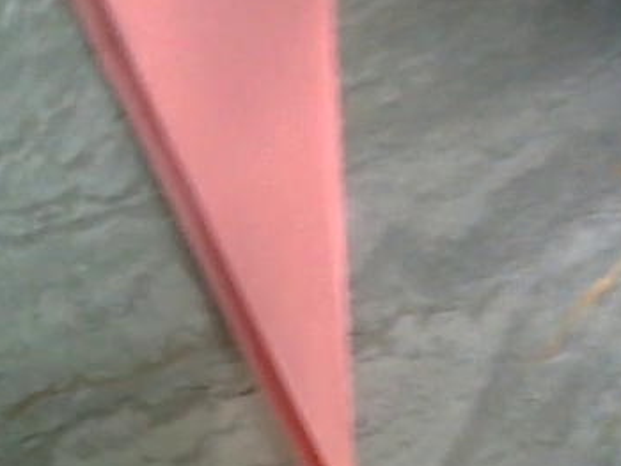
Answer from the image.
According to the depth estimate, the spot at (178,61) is 8.6cm from the camera.
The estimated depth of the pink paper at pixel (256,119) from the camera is 9.3cm.
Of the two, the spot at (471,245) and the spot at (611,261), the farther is the spot at (611,261).
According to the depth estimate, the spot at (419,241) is 10.9cm from the camera.
